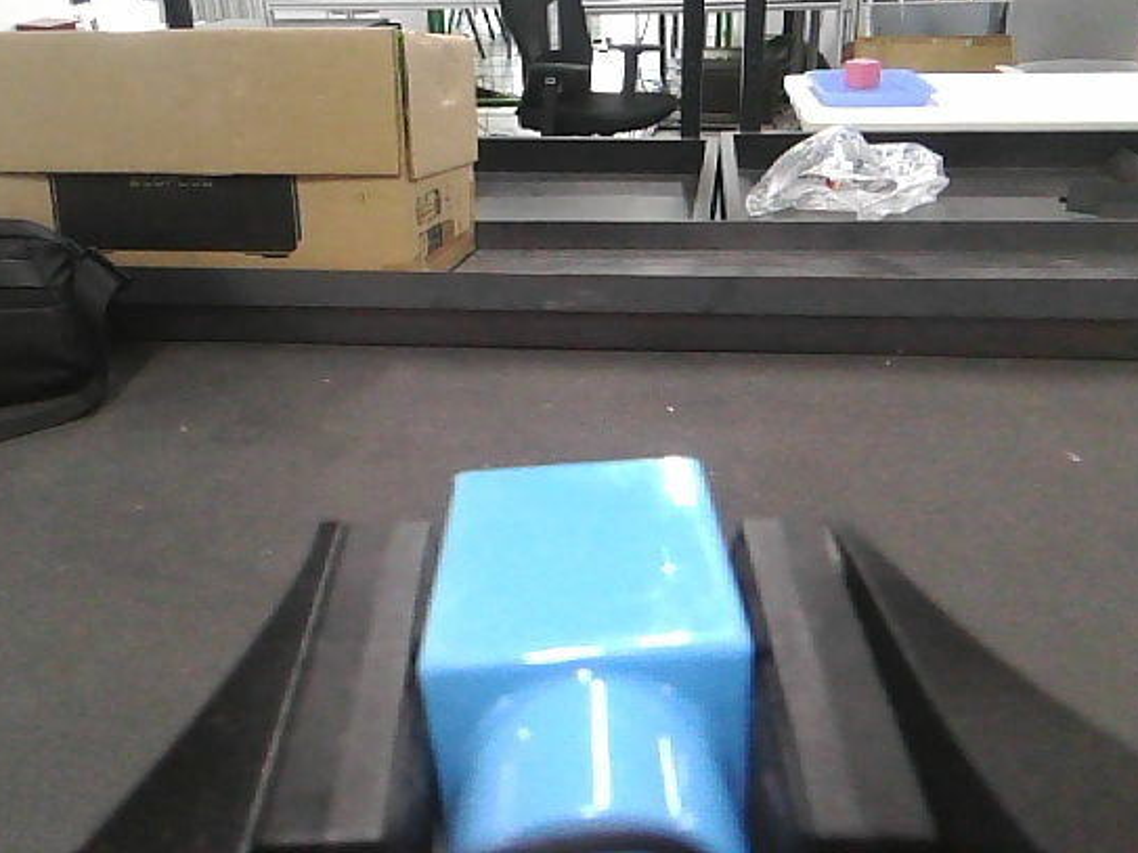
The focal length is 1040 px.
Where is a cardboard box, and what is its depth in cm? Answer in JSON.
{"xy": [283, 149], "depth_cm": 94.3}
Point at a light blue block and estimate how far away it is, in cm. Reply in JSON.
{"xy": [587, 654], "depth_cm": 8.8}
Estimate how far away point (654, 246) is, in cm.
120.1
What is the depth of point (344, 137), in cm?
93.3
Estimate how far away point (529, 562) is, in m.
0.10
